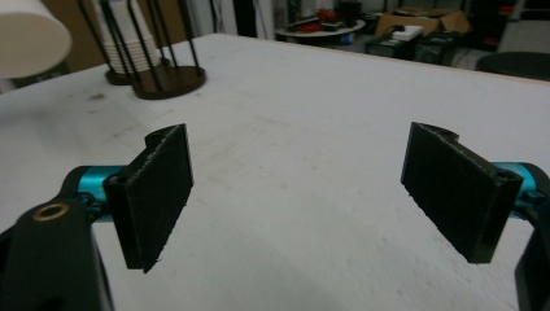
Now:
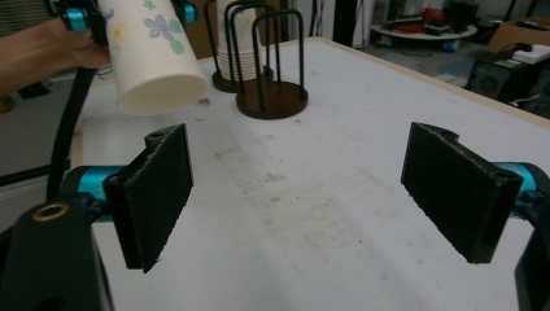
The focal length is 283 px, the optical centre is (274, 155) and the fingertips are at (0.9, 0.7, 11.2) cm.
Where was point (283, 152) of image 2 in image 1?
[185, 119]
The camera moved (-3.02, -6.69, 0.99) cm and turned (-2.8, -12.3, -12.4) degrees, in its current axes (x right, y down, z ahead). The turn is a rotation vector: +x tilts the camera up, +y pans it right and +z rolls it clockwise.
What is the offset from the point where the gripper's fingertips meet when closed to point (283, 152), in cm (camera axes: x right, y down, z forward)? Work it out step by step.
Same point in image 1: (185, 119)
Lens distortion: small
With the camera's turn undone = (185, 119) rotated by (2.8, 12.3, 12.4) degrees = (258, 95)
Shift in y = 95 - 152 = -57 px
Pixels from centre = 95 - 155 = -60 px
Depth = (focal length × move down - pixels from centre × move ahead) / shift = (283 × (-6.69) - (-60) × 0.99) / (-57) = (-1893.27 - (-59.4)) / (-57) = -1833.87 / (-57) = 32.2 cm
Right of the camera = (x - centre x) × depth / focal length = (283 - 274) × 32.2 / 283 = 1.0 cm
Down from the camera = (y - centre y) × depth / focal length = (152 - 155) × 32.2 / 283 = -0.3 cm
From the fingertips = (right, down, depth) - fingertips = (1.0, -0.3, 32.2) - (0.9, 0.7, 11.2) = (0.1, -1.0, 21.0) cm
Between the fingers? no
